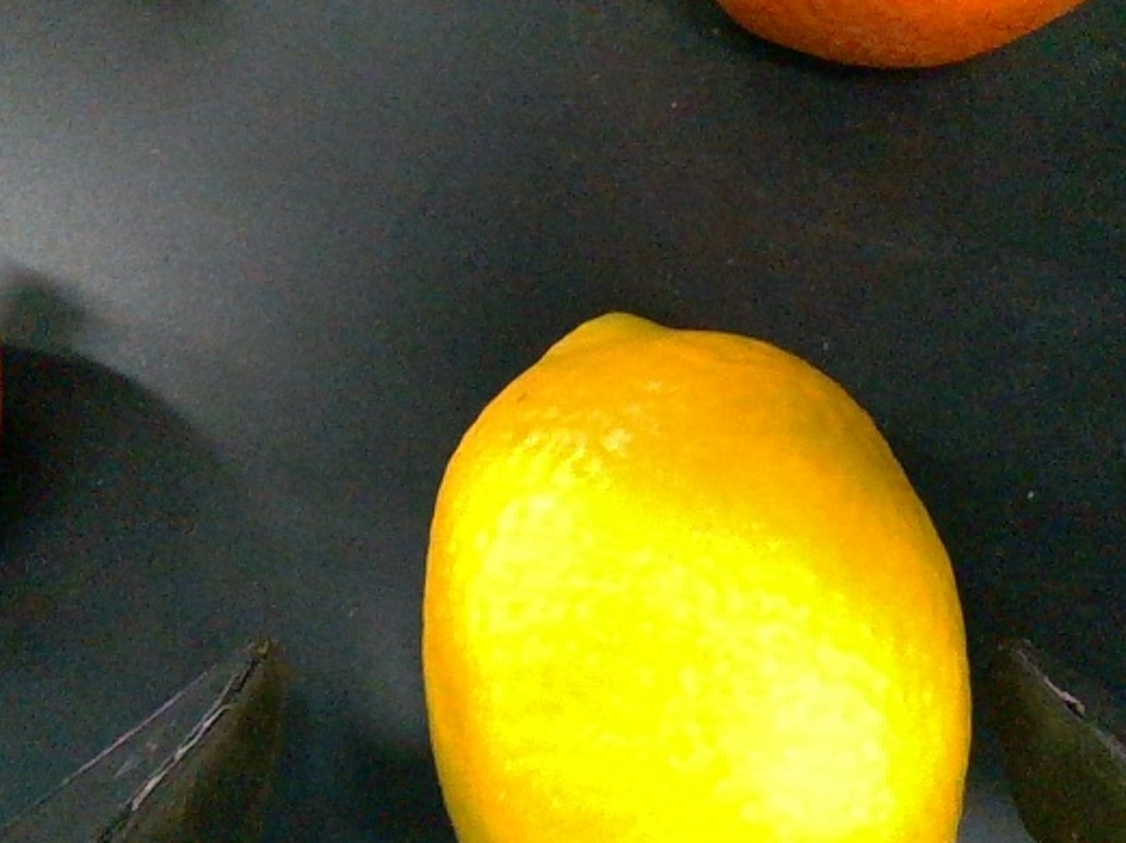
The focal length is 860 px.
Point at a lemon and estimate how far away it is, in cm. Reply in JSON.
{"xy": [699, 653], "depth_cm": 8.1}
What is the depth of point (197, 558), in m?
0.143
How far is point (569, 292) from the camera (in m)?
0.159
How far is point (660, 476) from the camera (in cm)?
8.7
